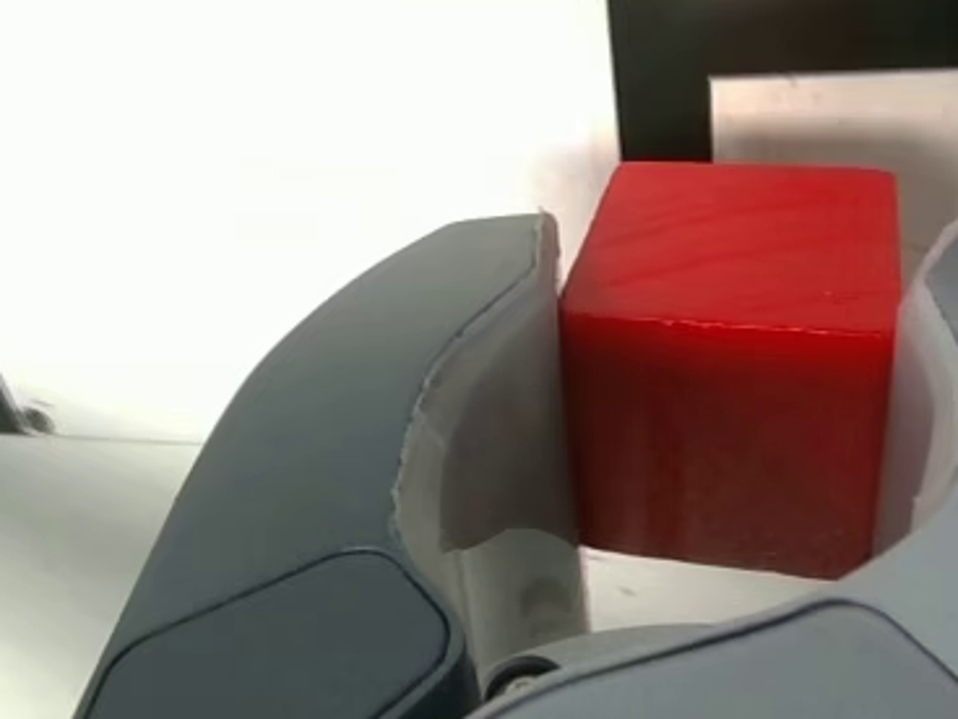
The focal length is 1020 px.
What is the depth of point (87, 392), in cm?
26.2
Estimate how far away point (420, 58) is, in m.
0.196
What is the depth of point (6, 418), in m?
0.273
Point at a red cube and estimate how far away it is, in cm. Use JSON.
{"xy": [751, 243], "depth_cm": 13.0}
